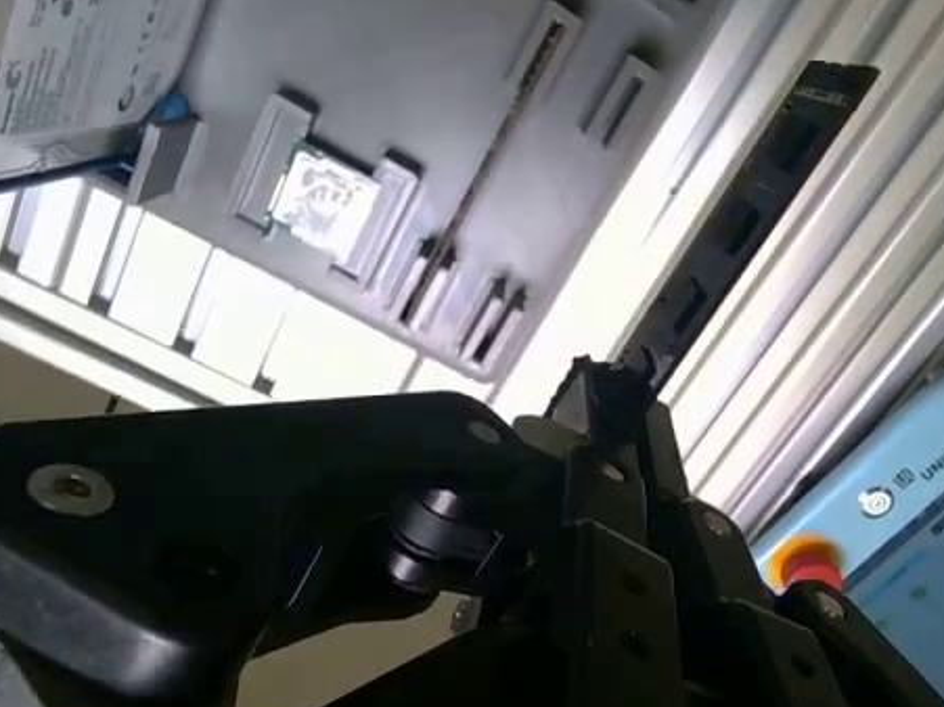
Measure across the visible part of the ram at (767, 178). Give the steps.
Physical size ≈ 5.8 cm
Opposite edges: (651, 348), (845, 65)
Size in the image = √((845 - 651)² + (348 - 65)²) = 343 px
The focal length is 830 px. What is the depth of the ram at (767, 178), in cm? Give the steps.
Depth = focal length · physical size / size in the image = 830 · 5.8 / 343 = 14.0 cm
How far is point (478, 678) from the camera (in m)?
0.081
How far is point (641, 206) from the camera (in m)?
0.367
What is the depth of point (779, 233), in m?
0.375
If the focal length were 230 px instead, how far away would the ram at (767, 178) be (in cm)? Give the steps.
Depth = focal length · physical size / size in the image = 230 · 5.8 / 343 = 3.9 cm
